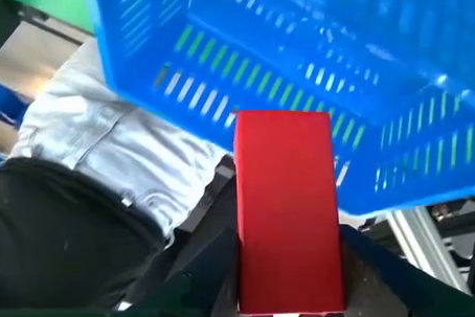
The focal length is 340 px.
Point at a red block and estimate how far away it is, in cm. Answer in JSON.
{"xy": [287, 223], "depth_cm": 9.4}
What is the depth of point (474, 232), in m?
0.23
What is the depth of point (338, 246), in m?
0.09
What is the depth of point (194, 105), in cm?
17.5
